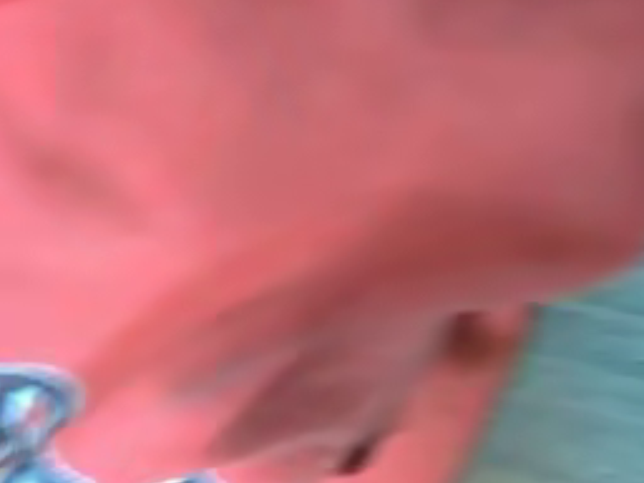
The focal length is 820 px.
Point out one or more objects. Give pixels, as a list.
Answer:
- shirt (202, 124)

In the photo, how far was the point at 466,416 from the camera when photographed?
15.4 centimetres

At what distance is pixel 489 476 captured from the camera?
161 mm

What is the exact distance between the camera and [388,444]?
15.8cm

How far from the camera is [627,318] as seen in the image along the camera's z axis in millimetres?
128

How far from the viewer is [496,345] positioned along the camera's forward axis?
0.14m

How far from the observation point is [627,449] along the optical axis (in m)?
0.14

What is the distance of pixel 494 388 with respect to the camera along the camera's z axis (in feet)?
0.49

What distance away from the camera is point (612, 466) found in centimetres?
14.4
